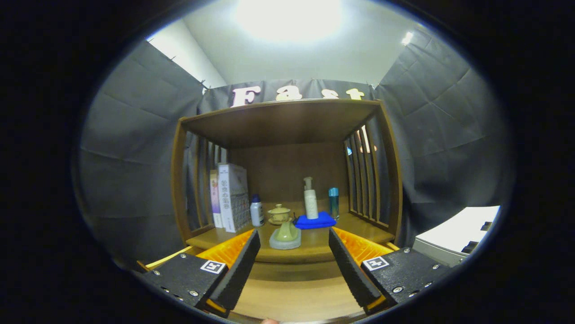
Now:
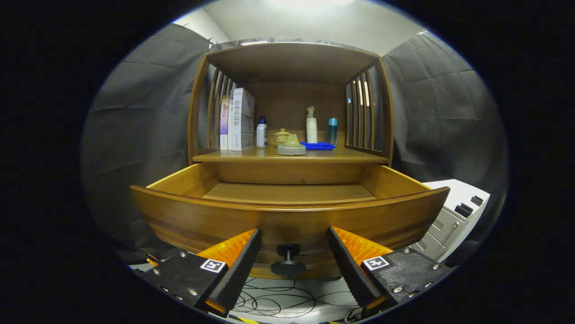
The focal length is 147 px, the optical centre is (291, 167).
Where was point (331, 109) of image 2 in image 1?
[331, 171]
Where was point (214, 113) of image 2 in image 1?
[204, 187]
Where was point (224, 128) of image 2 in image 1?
[216, 207]
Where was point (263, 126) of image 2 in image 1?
[257, 204]
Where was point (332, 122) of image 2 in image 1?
[333, 193]
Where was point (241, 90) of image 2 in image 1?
[226, 167]
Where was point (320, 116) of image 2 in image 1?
[320, 180]
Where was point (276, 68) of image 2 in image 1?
[263, 135]
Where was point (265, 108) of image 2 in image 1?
[260, 179]
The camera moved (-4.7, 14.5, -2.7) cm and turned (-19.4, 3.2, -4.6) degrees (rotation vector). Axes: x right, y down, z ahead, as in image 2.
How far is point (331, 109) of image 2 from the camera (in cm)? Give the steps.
Same point in image 1: (331, 171)
Lens distortion: too large to triangulate
Estimated depth ≈ 62.8 cm
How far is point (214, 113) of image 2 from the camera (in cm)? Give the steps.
Same point in image 1: (204, 187)
Lens distortion: too large to triangulate
Estimated depth ≈ 42.9 cm
